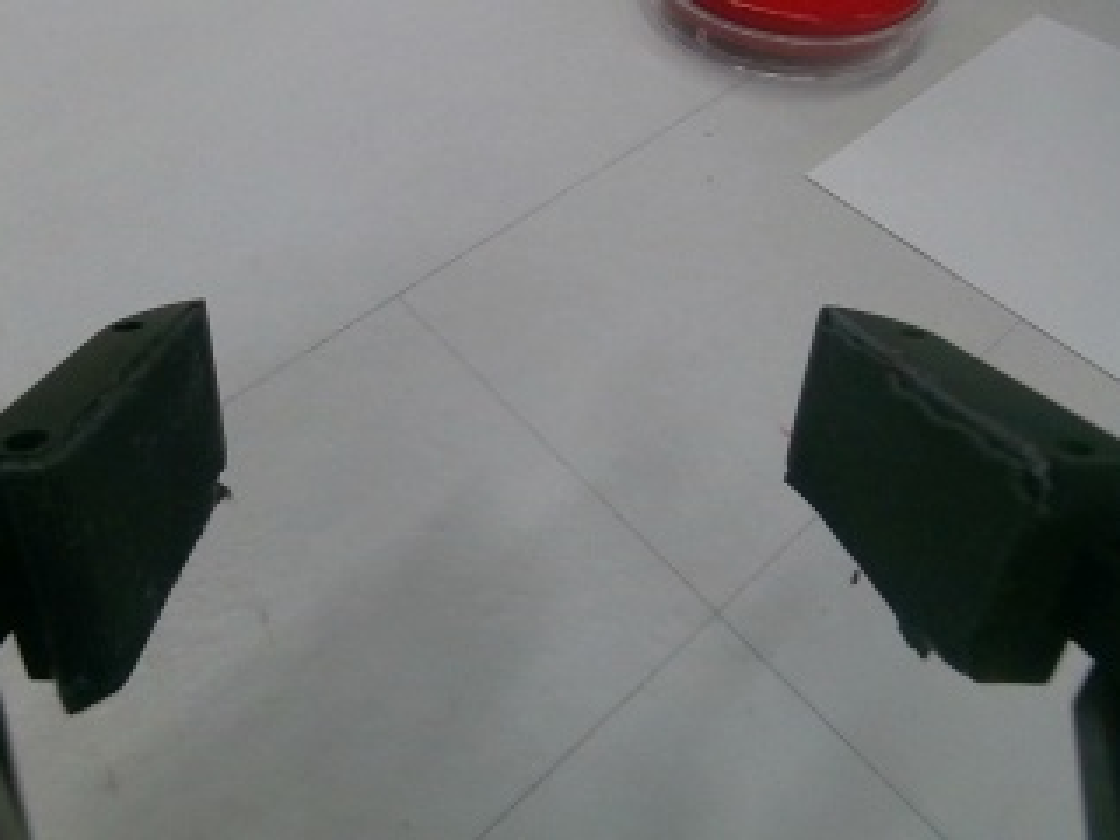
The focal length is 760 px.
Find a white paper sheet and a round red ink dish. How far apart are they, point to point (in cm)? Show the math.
White paper sheet: at (1027, 173), depth ≈ 18.5 cm
Round red ink dish: at (810, 40), depth ≈ 19.5 cm
Difference across the image ≈ 6.1 cm
Depth difference = 19.5 - 18.5 = 1.0 cm
Distance = √(difference across the image² + depth difference²) = √(6.1² + 1.0²) = 6.2 cm
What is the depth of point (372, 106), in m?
0.202
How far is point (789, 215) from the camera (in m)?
0.179
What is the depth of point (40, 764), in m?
0.119
